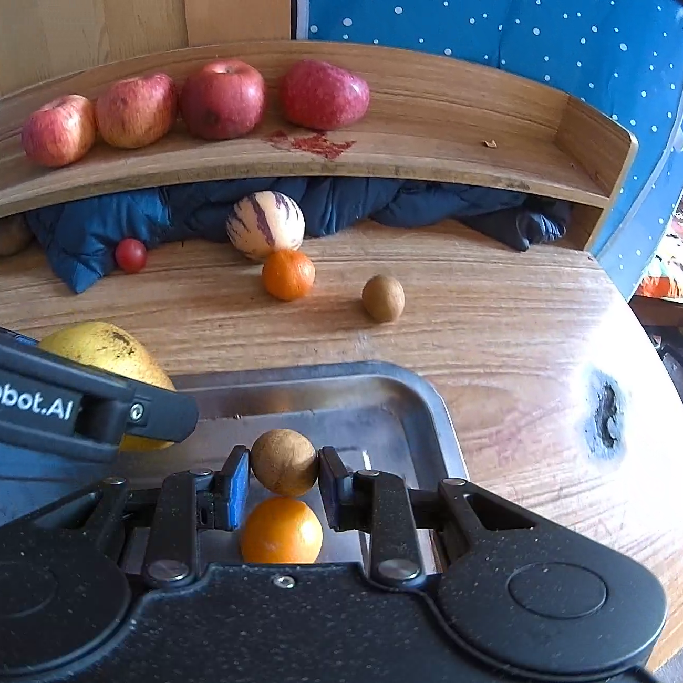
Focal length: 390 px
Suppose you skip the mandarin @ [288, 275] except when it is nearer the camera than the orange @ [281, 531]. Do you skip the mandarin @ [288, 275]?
yes
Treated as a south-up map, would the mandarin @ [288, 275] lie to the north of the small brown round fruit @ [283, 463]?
no
